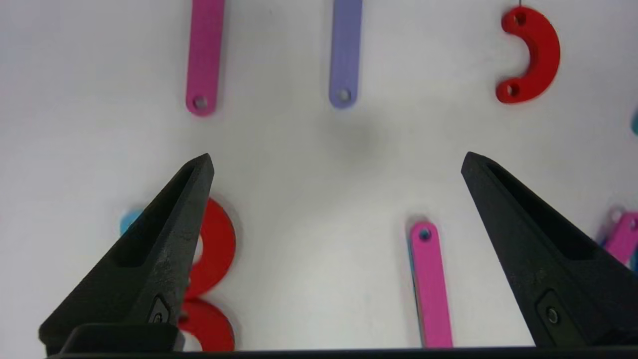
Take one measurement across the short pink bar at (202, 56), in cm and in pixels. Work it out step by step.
Physical size ≈ 1.9 cm
Opposite edges: (188, 56), (220, 58)
Apparent size = √((220 - 188)² + (58 - 56)²) = 32 px
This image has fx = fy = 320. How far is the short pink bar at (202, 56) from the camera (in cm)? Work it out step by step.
Distance = focal length · physical size / apparent size = 320 · 1.9 / 32 = 19.0 cm
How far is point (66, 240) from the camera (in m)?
0.20
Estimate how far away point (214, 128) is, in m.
0.21
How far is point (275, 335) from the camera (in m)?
0.22
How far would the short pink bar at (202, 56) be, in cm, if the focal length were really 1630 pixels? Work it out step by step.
Distance = focal length · physical size / apparent size = 1630 · 1.9 / 32 = 96.8 cm
